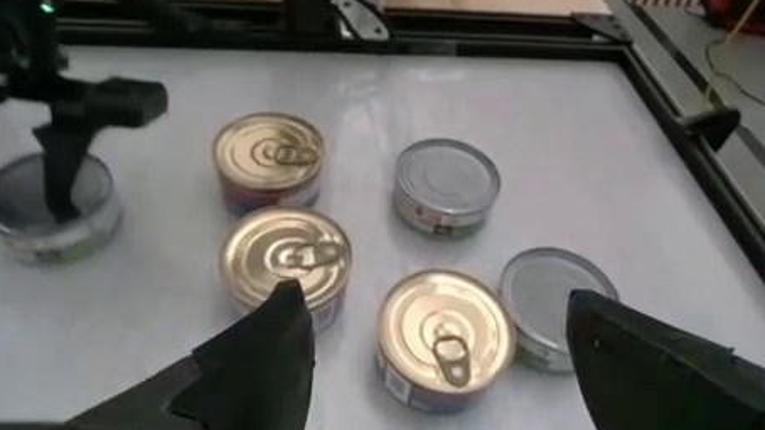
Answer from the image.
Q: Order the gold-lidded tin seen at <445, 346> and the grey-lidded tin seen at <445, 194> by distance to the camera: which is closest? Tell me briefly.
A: The gold-lidded tin is in front.
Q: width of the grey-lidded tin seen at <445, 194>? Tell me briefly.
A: The grey-lidded tin seen at <445, 194>: about 8 cm.
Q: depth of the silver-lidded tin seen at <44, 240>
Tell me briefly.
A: About 36 cm from the camera.
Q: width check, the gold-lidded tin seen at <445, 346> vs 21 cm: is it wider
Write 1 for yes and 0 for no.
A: 0
